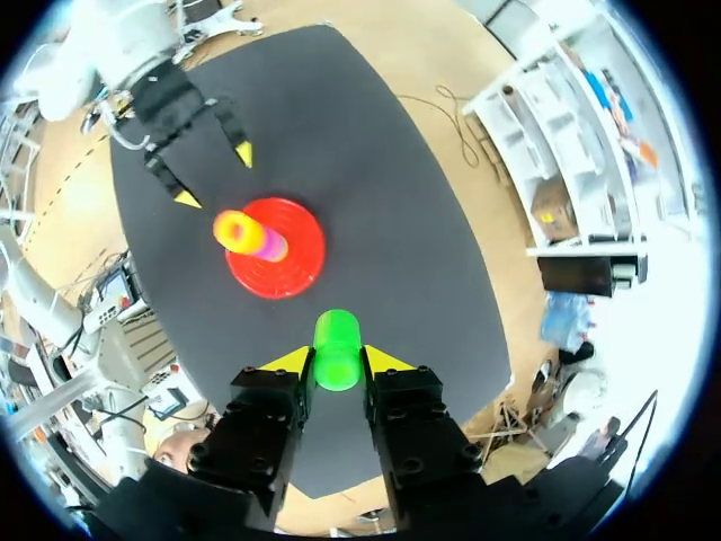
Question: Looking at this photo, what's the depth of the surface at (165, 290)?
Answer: 374 millimetres or so.

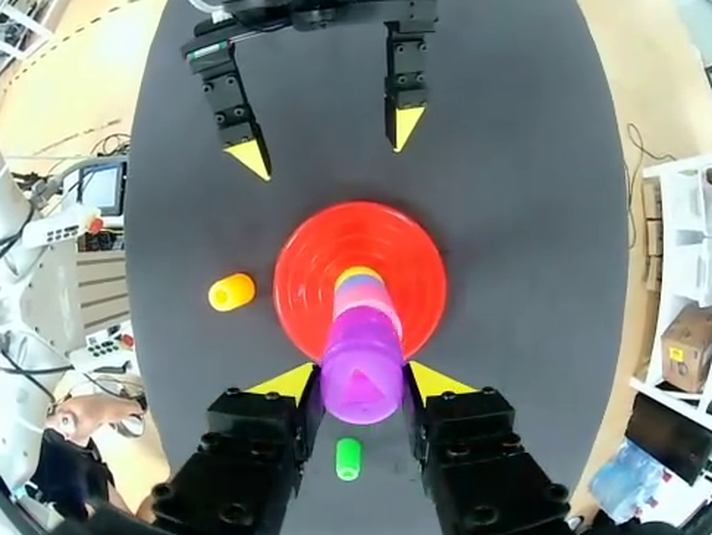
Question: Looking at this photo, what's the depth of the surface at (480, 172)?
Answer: 300 millimetres or so.

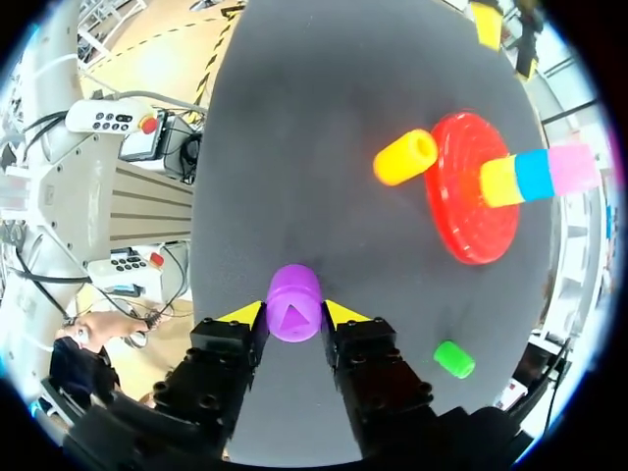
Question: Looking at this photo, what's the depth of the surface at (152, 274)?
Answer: 287 millimetres or so.

